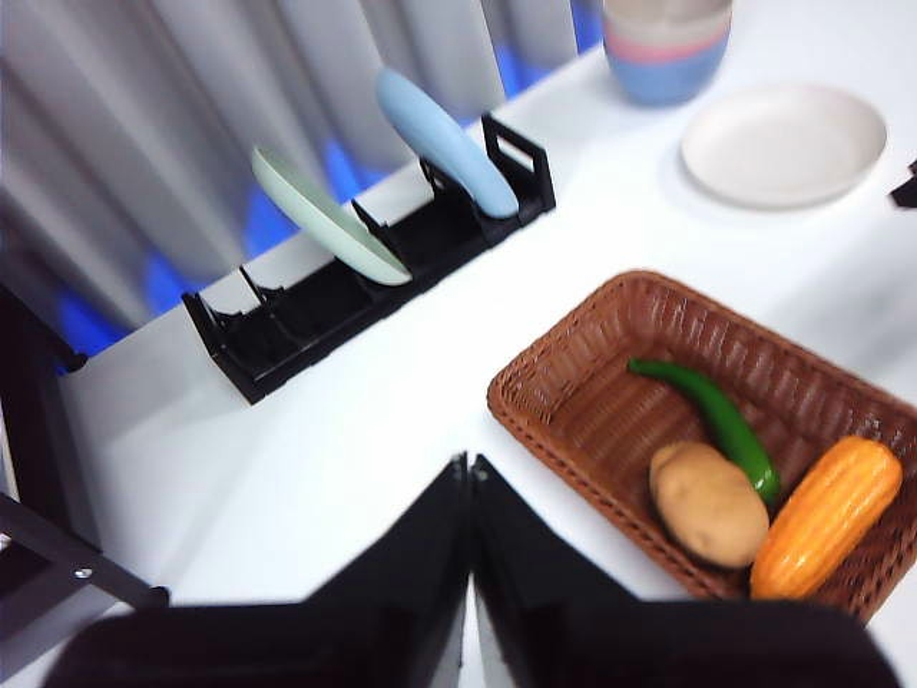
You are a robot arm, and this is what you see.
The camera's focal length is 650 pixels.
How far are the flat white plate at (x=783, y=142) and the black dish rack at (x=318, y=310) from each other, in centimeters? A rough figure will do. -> 54
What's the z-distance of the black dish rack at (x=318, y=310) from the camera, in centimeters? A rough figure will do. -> 71
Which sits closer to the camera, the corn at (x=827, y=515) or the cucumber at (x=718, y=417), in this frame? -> corn
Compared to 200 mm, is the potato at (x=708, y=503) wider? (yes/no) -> No.
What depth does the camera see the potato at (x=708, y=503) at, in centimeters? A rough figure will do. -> 43
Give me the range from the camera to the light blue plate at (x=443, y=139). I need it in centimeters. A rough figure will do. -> 61
